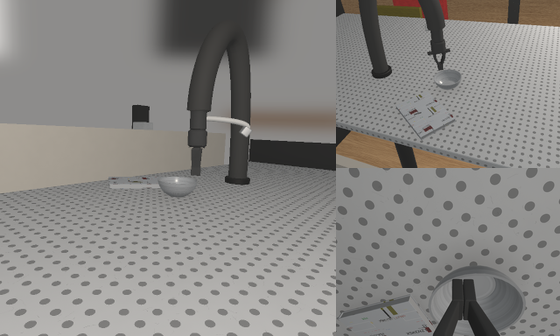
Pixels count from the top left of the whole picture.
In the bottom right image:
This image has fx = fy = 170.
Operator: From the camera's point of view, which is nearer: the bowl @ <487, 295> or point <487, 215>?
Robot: Point <487, 215>.
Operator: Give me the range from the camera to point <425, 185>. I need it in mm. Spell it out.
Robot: One hundred sixty-six millimetres.
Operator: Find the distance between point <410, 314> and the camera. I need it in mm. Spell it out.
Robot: Two hundred fifty-nine millimetres.
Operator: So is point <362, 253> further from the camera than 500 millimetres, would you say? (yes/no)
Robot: No.
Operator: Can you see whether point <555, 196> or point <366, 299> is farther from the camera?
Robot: Point <366, 299>.
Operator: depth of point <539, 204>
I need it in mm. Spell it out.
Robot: One hundred seventy-one millimetres.
